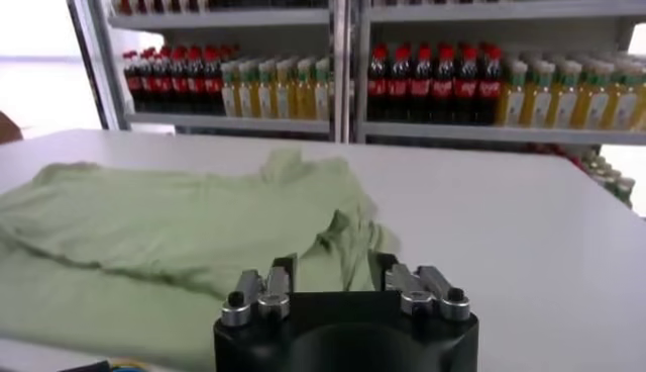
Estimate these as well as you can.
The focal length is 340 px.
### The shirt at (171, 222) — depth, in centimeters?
43.9

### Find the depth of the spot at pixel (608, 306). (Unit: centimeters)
30.4

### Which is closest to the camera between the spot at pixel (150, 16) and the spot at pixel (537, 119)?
spot at pixel (537, 119)

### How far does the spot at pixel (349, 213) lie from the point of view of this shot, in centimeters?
44.5

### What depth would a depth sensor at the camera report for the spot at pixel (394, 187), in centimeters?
53.8

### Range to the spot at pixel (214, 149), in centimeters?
71.5

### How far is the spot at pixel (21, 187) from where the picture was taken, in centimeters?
55.3

